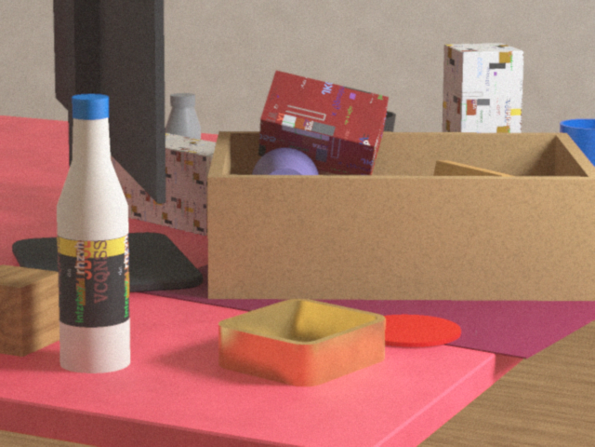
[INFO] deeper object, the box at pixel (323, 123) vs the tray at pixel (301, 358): the box
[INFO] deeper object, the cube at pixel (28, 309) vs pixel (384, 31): pixel (384, 31)
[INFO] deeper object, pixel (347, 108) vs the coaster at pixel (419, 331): pixel (347, 108)
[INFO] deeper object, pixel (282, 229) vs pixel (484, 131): pixel (484, 131)
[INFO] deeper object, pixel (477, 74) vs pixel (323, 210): pixel (477, 74)
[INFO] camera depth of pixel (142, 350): 1.6 meters
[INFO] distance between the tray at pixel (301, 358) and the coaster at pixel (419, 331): 0.2 meters
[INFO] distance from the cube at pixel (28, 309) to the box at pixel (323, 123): 0.5 meters
